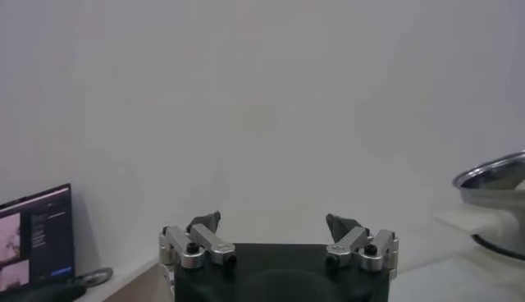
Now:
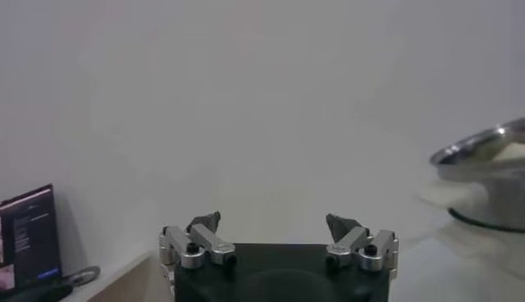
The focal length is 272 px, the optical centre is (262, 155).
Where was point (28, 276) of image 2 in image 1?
[42, 273]
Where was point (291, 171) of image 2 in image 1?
[306, 183]
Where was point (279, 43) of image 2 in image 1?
[300, 56]
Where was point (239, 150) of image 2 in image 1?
[255, 160]
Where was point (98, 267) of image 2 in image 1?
[110, 269]
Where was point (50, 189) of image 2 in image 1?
[68, 188]
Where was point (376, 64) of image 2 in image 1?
[396, 81]
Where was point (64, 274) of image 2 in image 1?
[77, 273]
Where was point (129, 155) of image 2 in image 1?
[146, 159]
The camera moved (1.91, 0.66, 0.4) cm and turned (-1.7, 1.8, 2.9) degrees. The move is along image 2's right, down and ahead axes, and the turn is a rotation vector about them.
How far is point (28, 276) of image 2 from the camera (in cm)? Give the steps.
Same point in image 1: (42, 273)
Lens distortion: small
Without the rotation = (42, 273) rotated by (1.7, -1.8, -2.9) degrees = (37, 278)
Shift in x = 37 - 28 = 9 px, too small to triangulate
Depth ~ 71.5 cm
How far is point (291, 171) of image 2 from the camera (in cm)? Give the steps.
Same point in image 1: (306, 183)
Lens distortion: small
Without the rotation = (306, 183) rotated by (1.7, -1.8, -2.9) degrees = (298, 173)
Shift in x = 298 - 291 = 7 px, too small to triangulate
Depth ~ 68.7 cm
